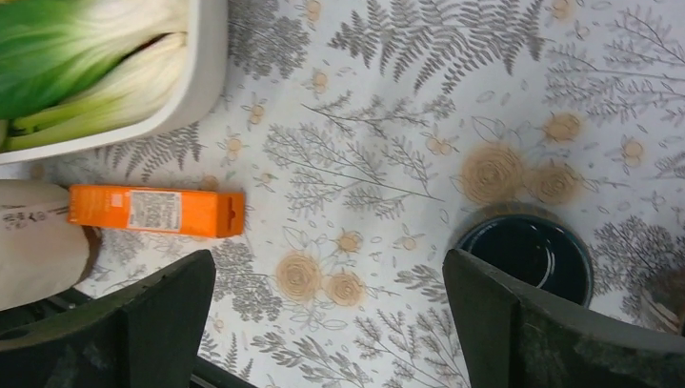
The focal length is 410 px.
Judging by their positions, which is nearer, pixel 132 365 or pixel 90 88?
pixel 132 365

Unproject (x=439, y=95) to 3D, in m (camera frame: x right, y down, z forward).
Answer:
(0.072, -0.073, 0.310)

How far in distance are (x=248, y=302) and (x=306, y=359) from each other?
0.07 metres

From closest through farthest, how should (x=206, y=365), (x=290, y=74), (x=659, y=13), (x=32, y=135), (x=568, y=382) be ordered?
(x=568, y=382) < (x=659, y=13) < (x=290, y=74) < (x=206, y=365) < (x=32, y=135)

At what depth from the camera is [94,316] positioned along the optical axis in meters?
0.08

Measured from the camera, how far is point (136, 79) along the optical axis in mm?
338

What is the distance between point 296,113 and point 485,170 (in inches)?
6.14

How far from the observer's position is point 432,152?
12.29 inches

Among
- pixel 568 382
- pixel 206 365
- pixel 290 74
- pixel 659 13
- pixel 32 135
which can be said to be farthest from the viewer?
pixel 32 135

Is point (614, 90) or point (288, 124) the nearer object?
point (614, 90)

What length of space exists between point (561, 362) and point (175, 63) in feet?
1.06

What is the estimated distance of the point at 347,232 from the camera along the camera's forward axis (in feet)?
1.09

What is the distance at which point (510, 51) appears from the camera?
296 millimetres

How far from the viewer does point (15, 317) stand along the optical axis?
43.3 cm

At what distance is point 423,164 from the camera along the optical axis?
1.029ft

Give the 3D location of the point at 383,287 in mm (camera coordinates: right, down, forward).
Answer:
(32, 73, 323)

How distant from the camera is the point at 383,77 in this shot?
1.060 feet

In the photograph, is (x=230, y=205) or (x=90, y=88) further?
(x=90, y=88)

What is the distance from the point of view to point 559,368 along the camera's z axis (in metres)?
0.07

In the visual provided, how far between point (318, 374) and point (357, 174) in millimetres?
169

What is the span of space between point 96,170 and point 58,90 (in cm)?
9.0

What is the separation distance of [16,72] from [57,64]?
0.114 ft

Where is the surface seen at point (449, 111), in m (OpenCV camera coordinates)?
(0.079, -0.061, 0.309)
